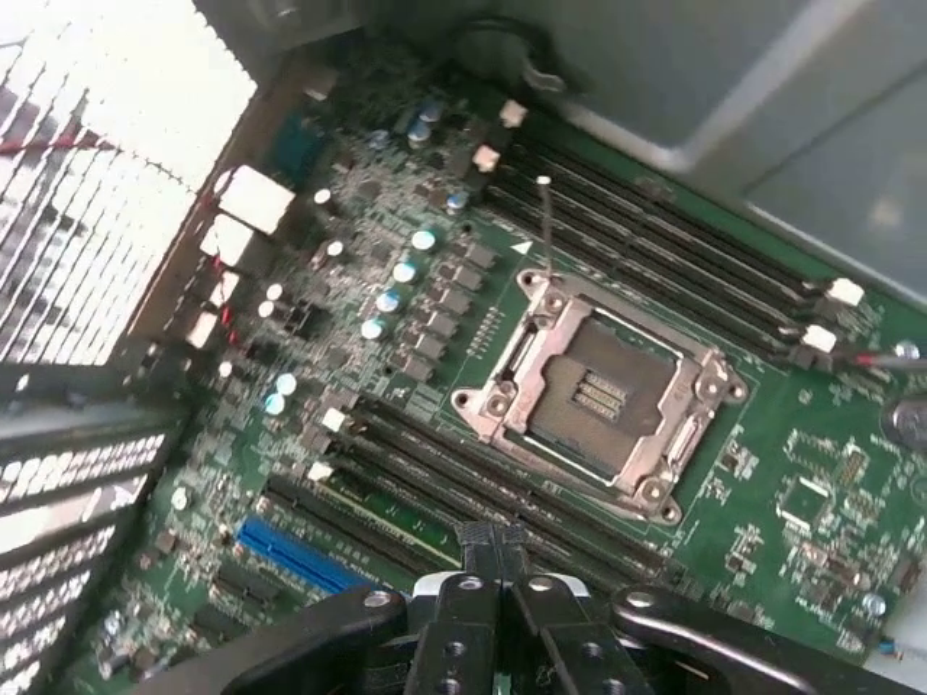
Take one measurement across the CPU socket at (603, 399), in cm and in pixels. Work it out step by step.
Physical span ≈ 8.4 cm
Edges: (506, 348), (694, 447)
Span in the image = √((694 − 506)² + (447 − 348)²) = 212 px
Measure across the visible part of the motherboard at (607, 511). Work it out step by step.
Physical span ≈ 29.0 cm
Edges: (212, 361), (886, 617)
Span in the image = √((886 − 212)² + (617 − 361)²) = 721 px
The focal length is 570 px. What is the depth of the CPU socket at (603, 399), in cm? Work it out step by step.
Distance = focal length × physical span ÷ span in the image = 570 × 8.4 ÷ 212 = 22.6 cm
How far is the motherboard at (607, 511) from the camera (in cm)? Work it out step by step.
Distance = focal length × physical span ÷ span in the image = 570 × 29.0 ÷ 721 = 22.9 cm
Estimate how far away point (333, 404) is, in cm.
23.1
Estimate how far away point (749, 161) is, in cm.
19.8
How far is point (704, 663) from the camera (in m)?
0.084
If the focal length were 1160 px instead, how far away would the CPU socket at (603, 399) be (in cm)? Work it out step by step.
Distance = focal length × physical span ÷ span in the image = 1160 × 8.4 ÷ 212 = 46.0 cm
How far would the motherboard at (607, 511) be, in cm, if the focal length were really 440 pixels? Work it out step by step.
Distance = focal length × physical span ÷ span in the image = 440 × 29.0 ÷ 721 = 17.7 cm
